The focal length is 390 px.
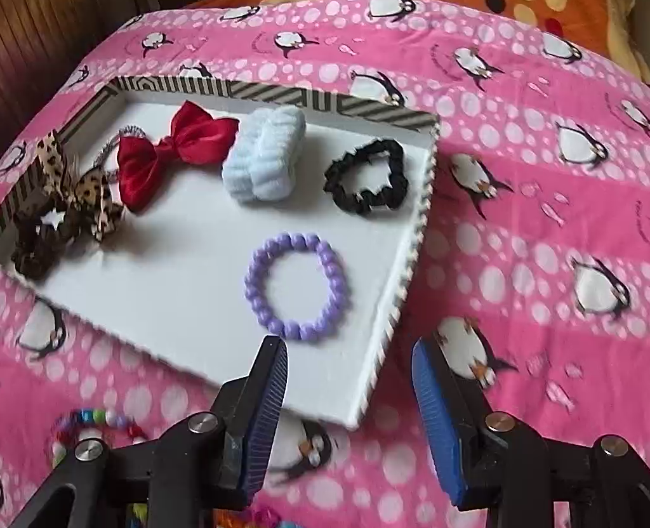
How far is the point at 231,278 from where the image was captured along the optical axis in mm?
245

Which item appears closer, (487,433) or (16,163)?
(487,433)

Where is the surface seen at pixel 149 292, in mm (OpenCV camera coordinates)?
(-117, 19, 242)

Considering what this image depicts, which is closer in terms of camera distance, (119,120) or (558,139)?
(558,139)

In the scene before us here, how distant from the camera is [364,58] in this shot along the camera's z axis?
1.118 feet

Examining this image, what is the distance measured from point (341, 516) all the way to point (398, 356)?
0.096 metres

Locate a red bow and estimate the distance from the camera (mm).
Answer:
(169, 155), 286 mm

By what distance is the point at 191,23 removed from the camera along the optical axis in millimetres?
421

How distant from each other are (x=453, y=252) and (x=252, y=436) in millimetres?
203

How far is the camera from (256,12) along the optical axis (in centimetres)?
40.6

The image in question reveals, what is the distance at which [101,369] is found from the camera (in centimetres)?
21.5

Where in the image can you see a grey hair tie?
(113, 142)

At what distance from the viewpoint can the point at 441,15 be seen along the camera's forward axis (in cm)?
34.1

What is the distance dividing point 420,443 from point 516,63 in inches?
14.10

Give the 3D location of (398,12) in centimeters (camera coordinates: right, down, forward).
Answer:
(7.5, -26.6, 34.8)

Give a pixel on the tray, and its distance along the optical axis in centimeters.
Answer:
[186, 306], 23.6 centimeters

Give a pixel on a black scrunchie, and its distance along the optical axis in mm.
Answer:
[365,173], 285 mm

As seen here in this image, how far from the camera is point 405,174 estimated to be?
0.281 m

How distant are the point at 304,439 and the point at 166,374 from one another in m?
0.090

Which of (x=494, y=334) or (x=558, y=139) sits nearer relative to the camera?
(x=494, y=334)

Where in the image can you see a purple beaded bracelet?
(295, 283)

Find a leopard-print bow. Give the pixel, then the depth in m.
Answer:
(85, 193), 0.238 m

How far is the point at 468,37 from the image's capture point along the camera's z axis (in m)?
0.337
